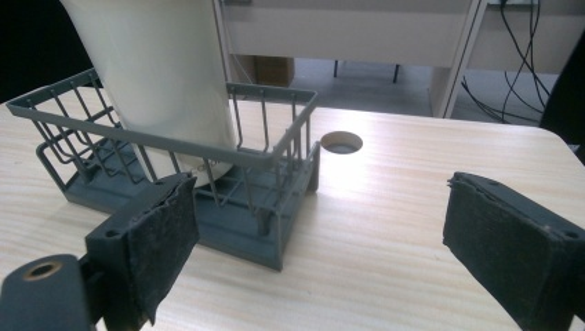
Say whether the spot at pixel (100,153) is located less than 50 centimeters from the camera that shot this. Yes
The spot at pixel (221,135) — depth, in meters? 0.222 meters
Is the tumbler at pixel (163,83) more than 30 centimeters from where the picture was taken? No
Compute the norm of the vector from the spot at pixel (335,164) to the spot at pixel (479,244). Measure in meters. 0.246 meters
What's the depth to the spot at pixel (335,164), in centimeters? 32.6 centimeters
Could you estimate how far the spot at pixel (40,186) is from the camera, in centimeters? 31.7 centimeters
